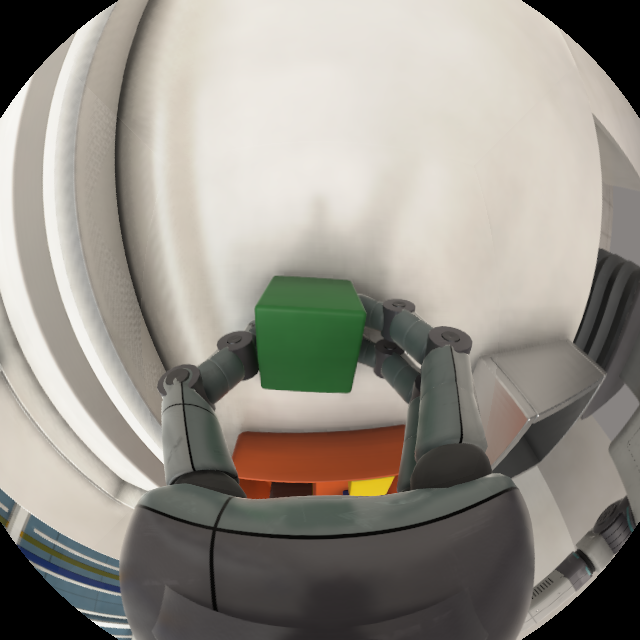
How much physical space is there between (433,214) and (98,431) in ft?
0.69

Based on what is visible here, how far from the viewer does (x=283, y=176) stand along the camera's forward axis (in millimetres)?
97

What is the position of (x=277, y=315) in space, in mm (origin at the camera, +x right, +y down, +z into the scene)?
(-16, -2, 84)

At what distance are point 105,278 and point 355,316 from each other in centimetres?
14.0

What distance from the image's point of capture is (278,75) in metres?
0.07

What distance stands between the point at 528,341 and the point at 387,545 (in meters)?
0.22

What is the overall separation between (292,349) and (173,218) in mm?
103

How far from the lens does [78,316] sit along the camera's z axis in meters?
0.10

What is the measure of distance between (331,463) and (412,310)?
0.427 feet

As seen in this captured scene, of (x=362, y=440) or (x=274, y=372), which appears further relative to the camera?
(x=362, y=440)

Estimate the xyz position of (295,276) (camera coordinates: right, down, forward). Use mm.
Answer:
(-13, -23, 119)

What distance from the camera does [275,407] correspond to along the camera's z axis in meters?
0.17

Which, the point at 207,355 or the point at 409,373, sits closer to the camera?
the point at 409,373

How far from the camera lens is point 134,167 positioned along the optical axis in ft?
0.28

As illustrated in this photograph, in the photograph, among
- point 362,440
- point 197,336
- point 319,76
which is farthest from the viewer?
point 362,440

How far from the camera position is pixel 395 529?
0.068 ft

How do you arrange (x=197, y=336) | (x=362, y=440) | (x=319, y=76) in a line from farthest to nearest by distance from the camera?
(x=362, y=440) > (x=197, y=336) > (x=319, y=76)

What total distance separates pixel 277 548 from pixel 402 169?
139mm

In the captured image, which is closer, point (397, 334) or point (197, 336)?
point (397, 334)

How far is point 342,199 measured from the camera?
103mm

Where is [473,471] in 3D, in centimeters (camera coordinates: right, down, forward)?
(3.0, 2.9, 3.0)

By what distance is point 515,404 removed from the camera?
10.0cm

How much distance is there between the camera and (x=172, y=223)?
0.10 metres
